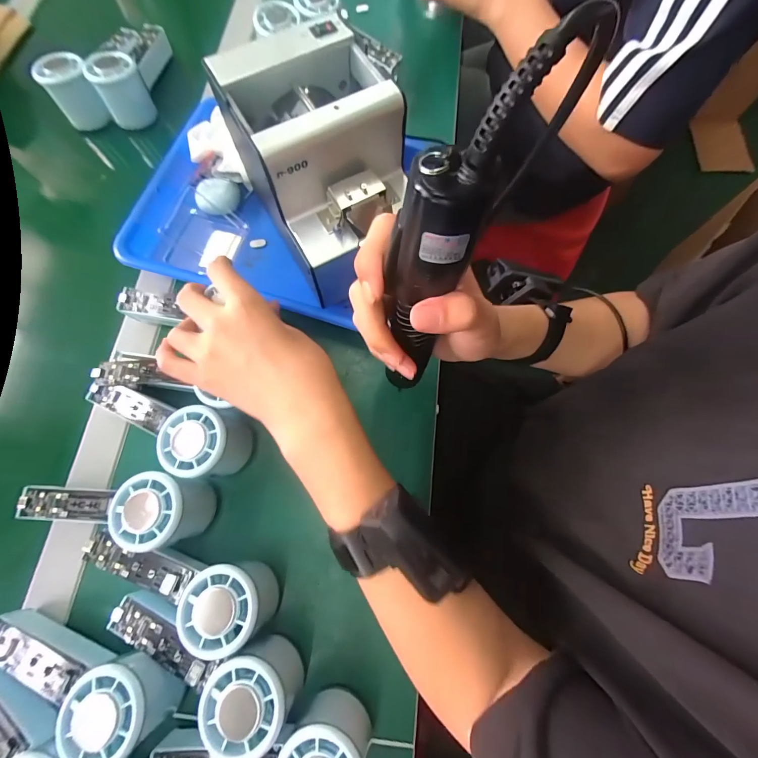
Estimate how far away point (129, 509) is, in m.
0.272
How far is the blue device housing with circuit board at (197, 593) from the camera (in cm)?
28.6
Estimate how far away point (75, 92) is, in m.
0.415
